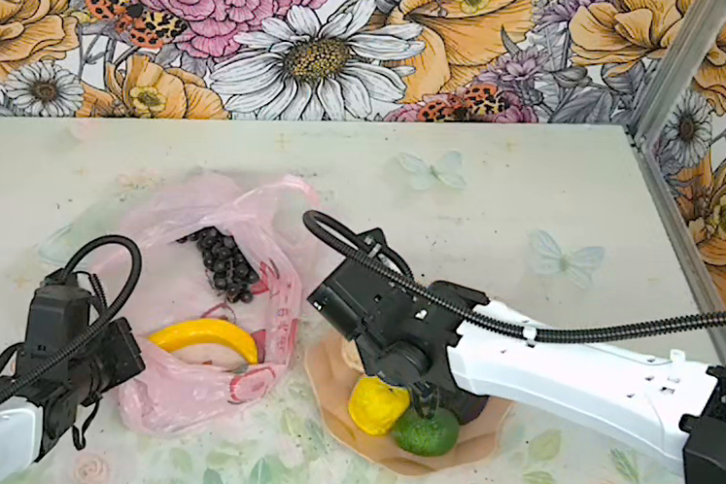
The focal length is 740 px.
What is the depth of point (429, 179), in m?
1.190
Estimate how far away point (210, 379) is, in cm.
88.9
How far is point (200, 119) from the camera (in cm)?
127.2
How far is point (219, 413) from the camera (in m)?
0.922
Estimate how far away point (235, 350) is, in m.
0.969
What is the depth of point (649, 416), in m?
0.477
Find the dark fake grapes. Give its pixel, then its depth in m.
(232, 273), 1.020 m
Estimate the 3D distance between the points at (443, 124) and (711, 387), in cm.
84.2
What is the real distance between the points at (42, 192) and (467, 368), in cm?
78.7
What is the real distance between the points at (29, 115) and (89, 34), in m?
0.212
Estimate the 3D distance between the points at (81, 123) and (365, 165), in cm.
48.9
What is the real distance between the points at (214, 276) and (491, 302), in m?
0.494
